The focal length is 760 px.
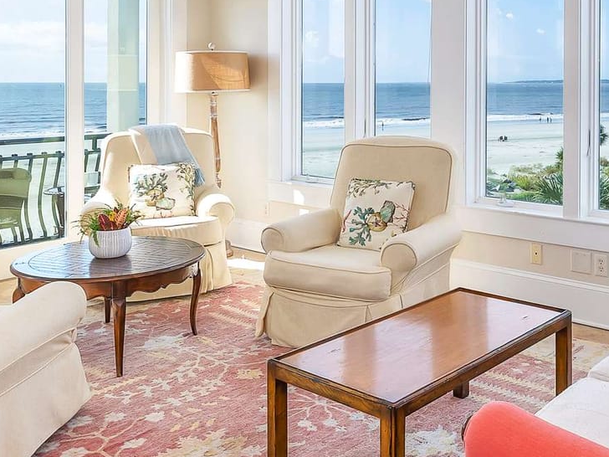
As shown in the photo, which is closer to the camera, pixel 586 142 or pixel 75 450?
pixel 75 450

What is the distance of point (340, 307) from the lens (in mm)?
3470

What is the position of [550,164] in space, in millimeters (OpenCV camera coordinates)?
(1410, -367, 4170)

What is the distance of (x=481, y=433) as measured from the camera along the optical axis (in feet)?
4.87

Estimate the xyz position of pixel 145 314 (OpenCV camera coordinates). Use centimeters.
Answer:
(-83, 45, 438)

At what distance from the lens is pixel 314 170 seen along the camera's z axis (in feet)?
17.9

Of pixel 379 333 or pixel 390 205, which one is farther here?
pixel 390 205

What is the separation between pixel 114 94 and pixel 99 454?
11.1 feet

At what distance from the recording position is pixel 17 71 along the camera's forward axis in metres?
5.16

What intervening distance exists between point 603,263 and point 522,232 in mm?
499

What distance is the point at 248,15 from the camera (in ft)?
18.5

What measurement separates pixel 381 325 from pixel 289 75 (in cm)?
320

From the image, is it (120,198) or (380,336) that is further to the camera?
(120,198)

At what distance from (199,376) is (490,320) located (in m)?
1.38

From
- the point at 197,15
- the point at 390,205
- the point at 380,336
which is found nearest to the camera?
the point at 380,336

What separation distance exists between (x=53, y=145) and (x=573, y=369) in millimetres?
3710

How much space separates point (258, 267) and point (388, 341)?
2.97 metres

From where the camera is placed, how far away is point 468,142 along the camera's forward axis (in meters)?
4.42

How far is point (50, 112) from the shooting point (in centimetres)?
532

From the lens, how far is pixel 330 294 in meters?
3.47

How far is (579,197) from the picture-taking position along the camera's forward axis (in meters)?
3.94

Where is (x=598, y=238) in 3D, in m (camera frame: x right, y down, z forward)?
(1.55, 0.05, 3.84)

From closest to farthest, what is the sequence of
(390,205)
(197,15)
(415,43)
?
(390,205), (415,43), (197,15)
